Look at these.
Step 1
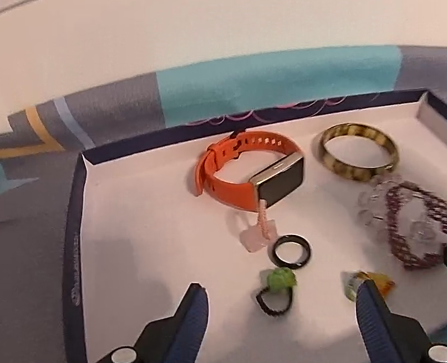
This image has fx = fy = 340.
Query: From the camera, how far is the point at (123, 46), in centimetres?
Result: 27.1 cm
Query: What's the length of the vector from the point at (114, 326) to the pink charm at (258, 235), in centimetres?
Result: 9.6 cm
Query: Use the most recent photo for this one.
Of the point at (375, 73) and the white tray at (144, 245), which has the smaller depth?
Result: The white tray at (144, 245)
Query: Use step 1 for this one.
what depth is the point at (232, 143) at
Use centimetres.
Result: 24.2 cm
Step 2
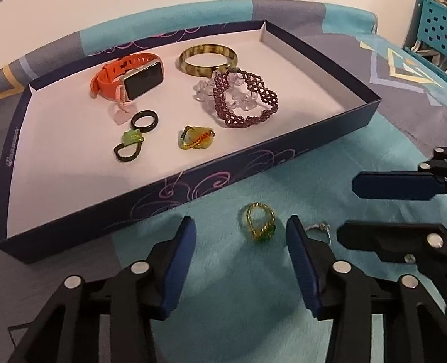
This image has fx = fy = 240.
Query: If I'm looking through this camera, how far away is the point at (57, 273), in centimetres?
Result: 10.9 cm
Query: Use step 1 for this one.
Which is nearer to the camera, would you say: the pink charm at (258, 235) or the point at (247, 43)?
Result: The pink charm at (258, 235)
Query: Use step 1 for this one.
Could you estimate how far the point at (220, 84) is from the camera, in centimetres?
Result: 29.3 cm
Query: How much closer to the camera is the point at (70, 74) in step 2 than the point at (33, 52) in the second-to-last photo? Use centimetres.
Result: 5.6 cm
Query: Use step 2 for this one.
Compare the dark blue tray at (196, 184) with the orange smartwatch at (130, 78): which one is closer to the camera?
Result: The dark blue tray
